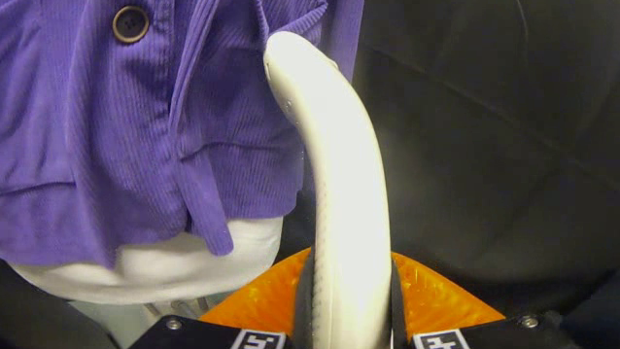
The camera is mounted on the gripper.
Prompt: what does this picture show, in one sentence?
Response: A gripper with orange fingers holds a curved off-white device up near a purple corduroy garment on a white form.

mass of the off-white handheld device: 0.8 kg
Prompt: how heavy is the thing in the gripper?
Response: 0.8 kg

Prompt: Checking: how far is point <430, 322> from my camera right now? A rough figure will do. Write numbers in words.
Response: Nine centimetres.

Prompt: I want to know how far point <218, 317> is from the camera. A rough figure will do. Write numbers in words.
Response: Nine centimetres.

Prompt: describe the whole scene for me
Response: A gripper with orange fingers is holding a curved, off-white handheld device in front of a purple corduroy garment. The garment has a dark button and hangs on a white form. Behind it on the right is a dark, creased backdrop.

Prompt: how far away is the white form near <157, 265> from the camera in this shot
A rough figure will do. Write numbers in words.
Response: Twenty centimetres.

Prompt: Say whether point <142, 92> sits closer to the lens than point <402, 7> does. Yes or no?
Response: Yes.

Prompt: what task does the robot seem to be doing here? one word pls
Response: Steaming

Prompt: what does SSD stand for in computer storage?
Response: Solid-state drive

